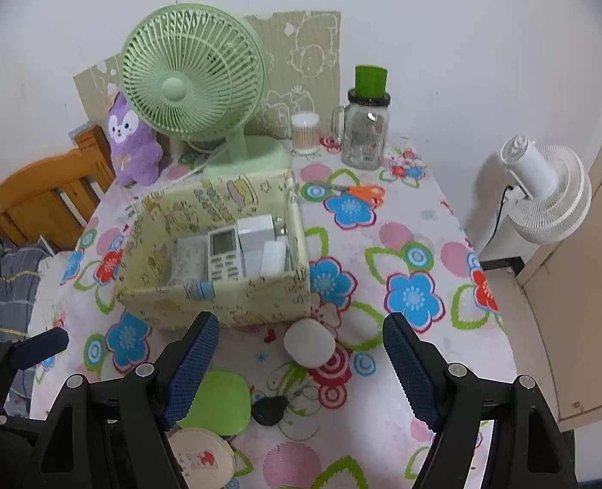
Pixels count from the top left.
**What's the camera depth reading for the round cream pouch at [199, 457] (inches)?**
7.2

**camera to the green rounded case at [216, 397] distance pls
I need it in inches.**
9.2

**Compared with the yellow patterned fabric box at [233, 301], is the white remote at [225, 256] closer to the camera?**
nope

**How far is the surface at [293, 77] from me, looking through this camera (inches)?**
17.9

**Measure how much further back the cotton swab jar at [304, 133] is relative to the surface at [111, 346]. I need it in inches.**
7.8

**From this vantage point, how far off is the green desk fan at [193, 84] (inches)?**
10.1

